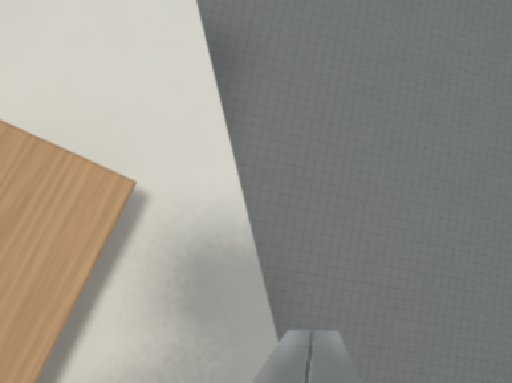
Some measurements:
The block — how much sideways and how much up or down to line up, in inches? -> left: 3.7; up: 0.1
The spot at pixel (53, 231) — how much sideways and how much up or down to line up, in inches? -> left: 3.3; up: 0.3
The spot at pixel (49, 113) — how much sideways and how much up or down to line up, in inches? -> left: 4.1; up: 1.5
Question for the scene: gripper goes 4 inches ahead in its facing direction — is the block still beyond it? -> nope
